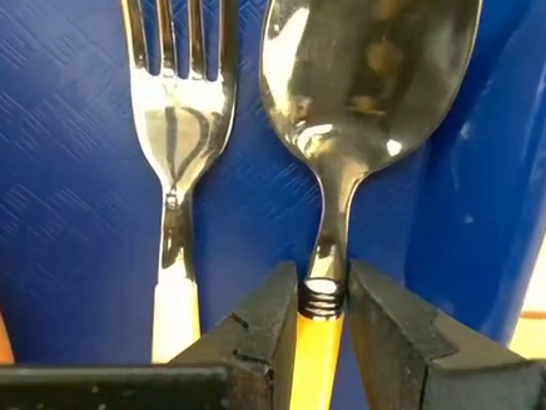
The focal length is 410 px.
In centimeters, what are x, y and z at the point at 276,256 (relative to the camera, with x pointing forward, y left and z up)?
(11.1, -0.1, -1.4)

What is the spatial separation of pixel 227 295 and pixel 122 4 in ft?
0.250

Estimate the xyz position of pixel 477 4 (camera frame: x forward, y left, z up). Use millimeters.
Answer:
(82, -42, 41)

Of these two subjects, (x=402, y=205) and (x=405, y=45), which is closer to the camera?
(x=405, y=45)

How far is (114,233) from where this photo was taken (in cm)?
10.8

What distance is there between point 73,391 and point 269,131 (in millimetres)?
75

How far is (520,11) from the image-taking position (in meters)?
0.078

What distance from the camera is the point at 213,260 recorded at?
0.365 feet

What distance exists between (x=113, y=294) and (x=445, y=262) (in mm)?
90

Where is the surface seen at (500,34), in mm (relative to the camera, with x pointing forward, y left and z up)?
(82, -47, 35)

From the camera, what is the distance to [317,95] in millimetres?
90

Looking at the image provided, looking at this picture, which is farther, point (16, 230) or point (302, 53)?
point (16, 230)

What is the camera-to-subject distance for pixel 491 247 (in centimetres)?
9.1

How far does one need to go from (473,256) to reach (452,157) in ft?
0.079

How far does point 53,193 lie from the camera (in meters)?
0.104

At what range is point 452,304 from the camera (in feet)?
0.335

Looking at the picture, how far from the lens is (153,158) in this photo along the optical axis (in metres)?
0.097

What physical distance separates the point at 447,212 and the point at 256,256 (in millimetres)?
51

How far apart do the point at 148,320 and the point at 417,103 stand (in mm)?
92

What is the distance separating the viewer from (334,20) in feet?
0.276
